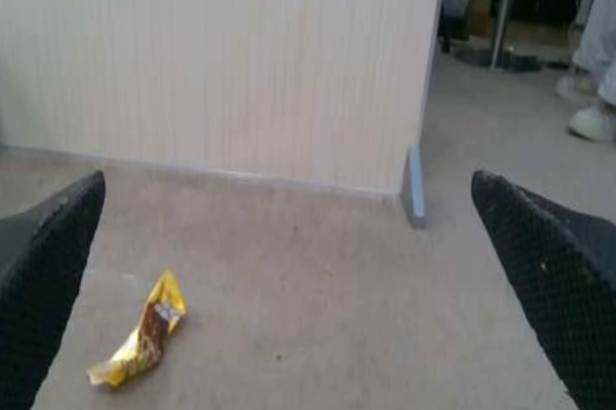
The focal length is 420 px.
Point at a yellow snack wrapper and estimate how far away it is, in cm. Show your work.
Pixel: (141, 343)
Edges: (107, 386), (181, 290)
Size in pixels = sqrt((181 - 107)^2 + (386 - 290)^2) = 121 px
Real size ≈ 18.6 cm
Depth = focal length * real size / size in pixels = 420 * 18.6 / 121 = 64.6 cm
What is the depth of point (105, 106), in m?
1.18
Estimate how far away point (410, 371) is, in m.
0.65
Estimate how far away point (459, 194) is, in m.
1.17
